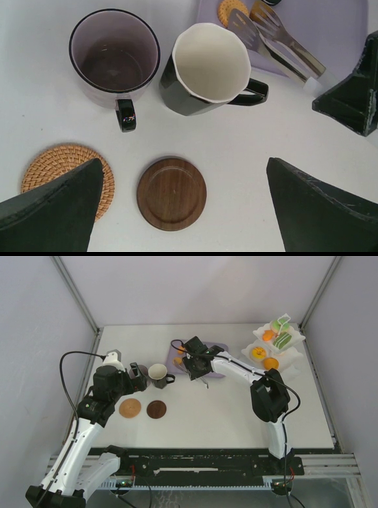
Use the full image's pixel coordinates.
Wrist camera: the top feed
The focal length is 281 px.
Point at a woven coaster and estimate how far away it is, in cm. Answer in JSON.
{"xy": [57, 166], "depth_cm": 32.1}
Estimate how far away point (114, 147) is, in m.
0.346
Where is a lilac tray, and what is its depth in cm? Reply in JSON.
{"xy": [328, 12], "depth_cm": 48.0}
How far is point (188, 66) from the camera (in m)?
0.339
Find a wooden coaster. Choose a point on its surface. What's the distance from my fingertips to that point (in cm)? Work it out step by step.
Where the fingertips would meet: at (185, 164), depth ≈ 14.9 cm
Wooden coaster: at (172, 193), depth ≈ 35.3 cm
Forward = object depth - fingertip depth = 35.3 - 14.9 = 20.4 cm
Right of the fingertips ≈ -1.9 cm
Down from the fingertips ≈ 6.1 cm
Total distance = √(forward² + right² + down²) = √(20.4² + (-1.9)² + 6.1²) = 21.4 cm
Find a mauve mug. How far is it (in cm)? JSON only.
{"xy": [115, 58], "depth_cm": 35.7}
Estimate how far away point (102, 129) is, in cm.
34.6
